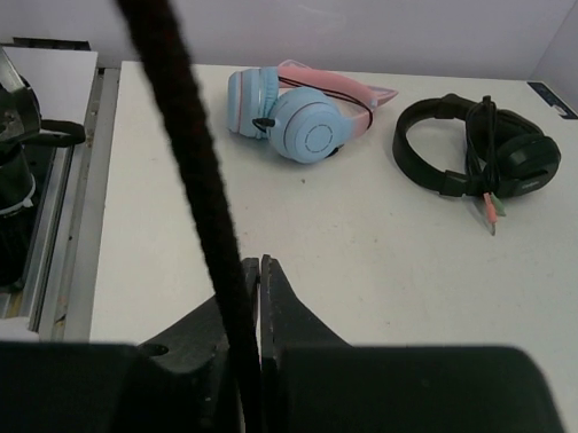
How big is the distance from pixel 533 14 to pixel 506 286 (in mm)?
513

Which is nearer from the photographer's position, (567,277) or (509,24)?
(567,277)

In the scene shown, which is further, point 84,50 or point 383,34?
point 383,34

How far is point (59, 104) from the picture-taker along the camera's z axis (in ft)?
1.724

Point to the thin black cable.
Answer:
[169,87]

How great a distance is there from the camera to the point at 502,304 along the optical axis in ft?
1.401

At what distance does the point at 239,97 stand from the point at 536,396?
18.89 inches

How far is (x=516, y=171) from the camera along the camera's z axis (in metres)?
0.492

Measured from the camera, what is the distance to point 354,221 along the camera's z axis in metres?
0.472

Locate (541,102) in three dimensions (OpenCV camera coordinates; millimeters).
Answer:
(410, -185, 734)

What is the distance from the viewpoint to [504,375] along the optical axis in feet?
0.109

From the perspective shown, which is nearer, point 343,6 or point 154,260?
point 154,260

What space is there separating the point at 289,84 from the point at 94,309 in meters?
0.408

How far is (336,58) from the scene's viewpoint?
2.325ft

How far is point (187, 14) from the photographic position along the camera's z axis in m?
0.617

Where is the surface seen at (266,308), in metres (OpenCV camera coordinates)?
(-0.005, 0.020, 0.098)

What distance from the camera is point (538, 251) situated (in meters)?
0.486

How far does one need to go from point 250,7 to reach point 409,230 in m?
0.387
